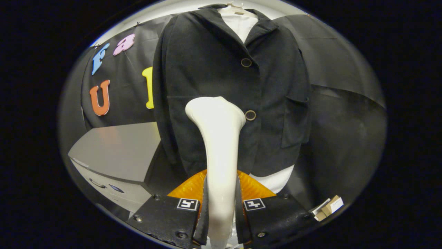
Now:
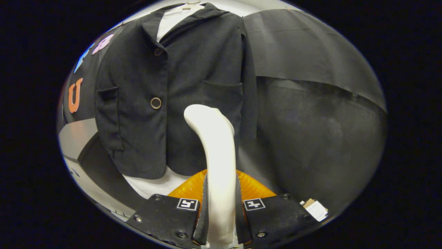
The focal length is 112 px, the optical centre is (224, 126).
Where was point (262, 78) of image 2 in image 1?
hidden
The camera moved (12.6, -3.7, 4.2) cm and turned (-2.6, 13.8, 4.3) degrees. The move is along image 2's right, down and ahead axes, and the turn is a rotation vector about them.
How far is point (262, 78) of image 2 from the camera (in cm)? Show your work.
Same point in image 1: hidden, so can't triangulate
Depth by eye ≈ 46.9 cm
